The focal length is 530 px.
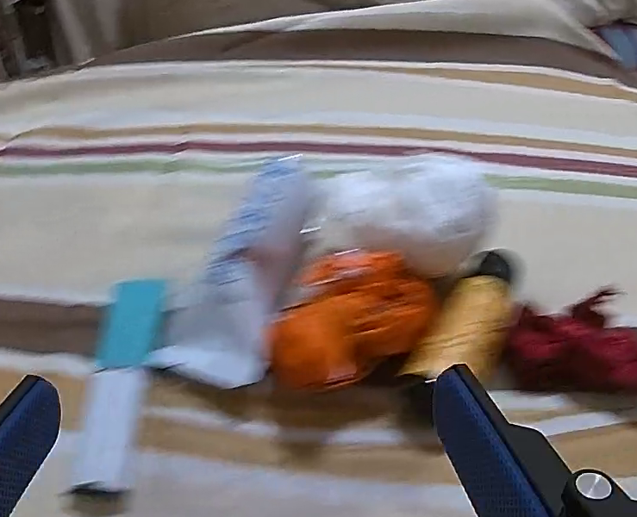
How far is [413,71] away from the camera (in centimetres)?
36.0

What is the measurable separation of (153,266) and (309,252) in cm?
6.8

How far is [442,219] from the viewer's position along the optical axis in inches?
6.82

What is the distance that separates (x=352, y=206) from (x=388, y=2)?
40.5cm

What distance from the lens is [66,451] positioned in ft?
0.51

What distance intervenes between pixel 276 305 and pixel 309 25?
0.28m

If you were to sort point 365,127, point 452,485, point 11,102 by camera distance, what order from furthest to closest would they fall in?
1. point 11,102
2. point 365,127
3. point 452,485

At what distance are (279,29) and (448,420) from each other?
1.175 ft

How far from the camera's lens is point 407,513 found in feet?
0.48

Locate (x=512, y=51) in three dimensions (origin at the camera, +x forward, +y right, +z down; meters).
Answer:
(0.373, 0.157, -0.158)

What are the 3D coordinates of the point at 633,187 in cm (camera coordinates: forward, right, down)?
(26.5, 18.3, -3.8)

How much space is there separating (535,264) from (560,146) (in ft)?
0.37

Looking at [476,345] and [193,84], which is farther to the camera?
[193,84]

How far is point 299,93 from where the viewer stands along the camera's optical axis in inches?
13.30

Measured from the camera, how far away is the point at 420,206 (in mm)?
175

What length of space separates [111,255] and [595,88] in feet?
1.18

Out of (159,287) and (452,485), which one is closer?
(452,485)

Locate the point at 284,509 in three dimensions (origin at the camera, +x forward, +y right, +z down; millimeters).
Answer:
(147, -8, 76)

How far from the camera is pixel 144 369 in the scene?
17.5cm

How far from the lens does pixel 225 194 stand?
0.26 m

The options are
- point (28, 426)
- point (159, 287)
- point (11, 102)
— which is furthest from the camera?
point (11, 102)

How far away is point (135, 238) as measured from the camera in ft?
0.77

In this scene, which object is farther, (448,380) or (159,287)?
(159,287)
